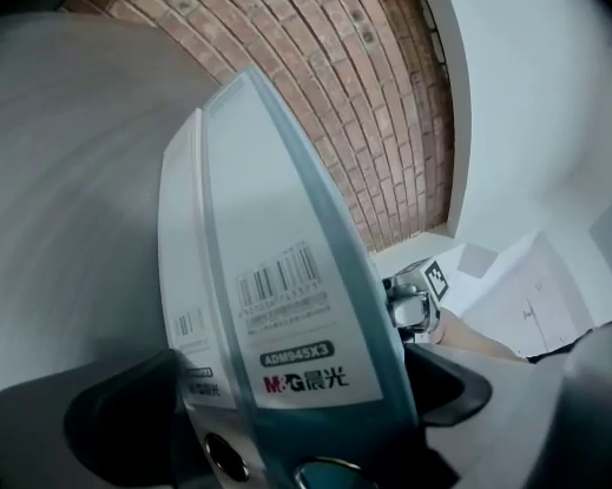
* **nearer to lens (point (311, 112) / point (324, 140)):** point (311, 112)
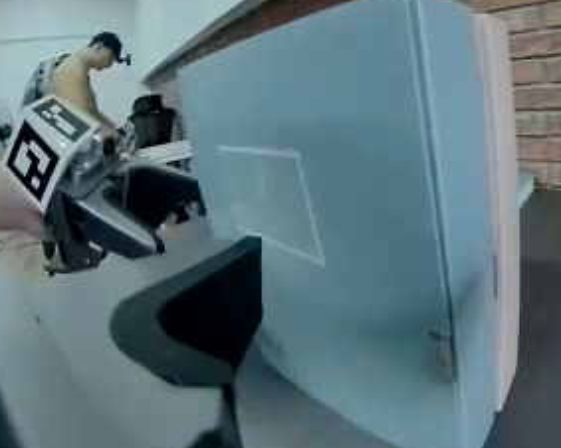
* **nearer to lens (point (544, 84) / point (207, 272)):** point (207, 272)
